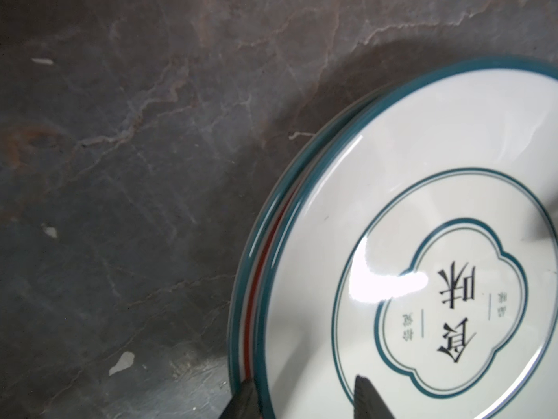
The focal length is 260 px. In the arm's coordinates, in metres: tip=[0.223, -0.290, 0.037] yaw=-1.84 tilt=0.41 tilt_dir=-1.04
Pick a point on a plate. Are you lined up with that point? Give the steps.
Plate: pixel (418, 288)
Where the gripper would land: (298, 375)
Gap right in the image ≈ 0.059 m
Gap up in the image ≈ 0.024 m
Image right, in the arm's axes = (cos(yaw), sin(yaw)) = (cos(-1.84), sin(-1.84)) = (-0.266, -0.964)
Image up, in the arm's axes = (-sin(yaw), cos(yaw)) = (0.964, -0.266)
Move = gap right · image right + gap up · image up = 0.059 · (-0.266, -0.964) + 0.024 · (0.964, -0.266) = (0.007, -0.063) m
New position = tip + move = (0.223, -0.290) + (0.007, -0.063) = (0.230, -0.353) m
Length of the move = √(0.007² + (-0.063)²) = 0.063 m
Lined up (within 0.02 m)? 0.063 ≥ 0.02, so no
